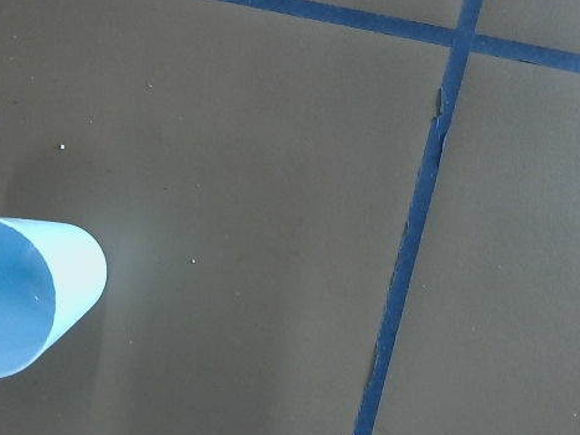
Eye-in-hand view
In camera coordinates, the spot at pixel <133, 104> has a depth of 333 mm.
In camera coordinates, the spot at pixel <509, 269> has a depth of 323 mm.
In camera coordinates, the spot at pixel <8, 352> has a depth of 282 mm.
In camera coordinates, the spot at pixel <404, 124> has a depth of 322 mm.
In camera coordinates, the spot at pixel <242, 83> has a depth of 327 mm.
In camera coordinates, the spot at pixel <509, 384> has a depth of 328 mm.
